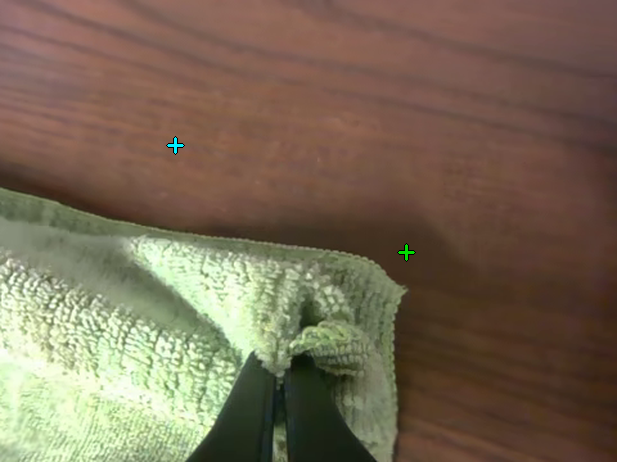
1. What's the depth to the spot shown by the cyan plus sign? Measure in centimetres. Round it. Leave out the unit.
18
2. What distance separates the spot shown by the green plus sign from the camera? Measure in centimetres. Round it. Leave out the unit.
15
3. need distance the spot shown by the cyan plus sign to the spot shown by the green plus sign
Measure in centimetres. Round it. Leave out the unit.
11
